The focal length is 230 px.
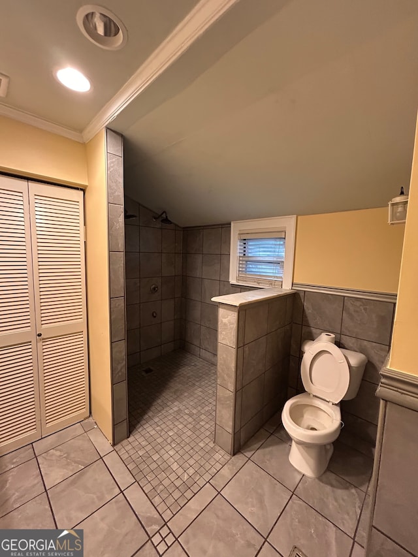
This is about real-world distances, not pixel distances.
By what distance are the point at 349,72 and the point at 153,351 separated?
3.21 meters

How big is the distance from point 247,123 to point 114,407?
2.15 m

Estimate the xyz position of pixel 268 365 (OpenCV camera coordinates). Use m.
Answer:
(0.52, 0.76, 1.98)

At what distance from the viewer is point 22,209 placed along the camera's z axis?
1584 mm

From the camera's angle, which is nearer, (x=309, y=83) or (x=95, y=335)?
(x=309, y=83)

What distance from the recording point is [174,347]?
344 centimetres

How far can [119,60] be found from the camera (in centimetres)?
105

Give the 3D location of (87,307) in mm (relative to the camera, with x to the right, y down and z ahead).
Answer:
(-1031, 245, 1925)

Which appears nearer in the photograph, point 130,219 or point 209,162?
point 209,162

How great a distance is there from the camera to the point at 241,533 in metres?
1.23

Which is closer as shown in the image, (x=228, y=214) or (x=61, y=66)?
(x=61, y=66)

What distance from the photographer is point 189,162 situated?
70.3 inches

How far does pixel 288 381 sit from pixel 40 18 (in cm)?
286

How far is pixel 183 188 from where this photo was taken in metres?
2.21

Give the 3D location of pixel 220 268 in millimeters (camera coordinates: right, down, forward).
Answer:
(145, -124, 2873)

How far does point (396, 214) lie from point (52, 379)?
2529 millimetres

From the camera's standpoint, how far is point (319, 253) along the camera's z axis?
202cm

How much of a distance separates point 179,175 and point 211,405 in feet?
7.25

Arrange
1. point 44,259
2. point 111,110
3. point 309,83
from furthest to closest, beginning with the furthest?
point 44,259 > point 111,110 > point 309,83

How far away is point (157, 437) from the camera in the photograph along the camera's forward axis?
184cm

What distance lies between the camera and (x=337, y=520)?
51.1 inches

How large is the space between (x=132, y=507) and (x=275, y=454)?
103cm

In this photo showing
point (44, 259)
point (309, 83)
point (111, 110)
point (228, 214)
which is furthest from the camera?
point (228, 214)
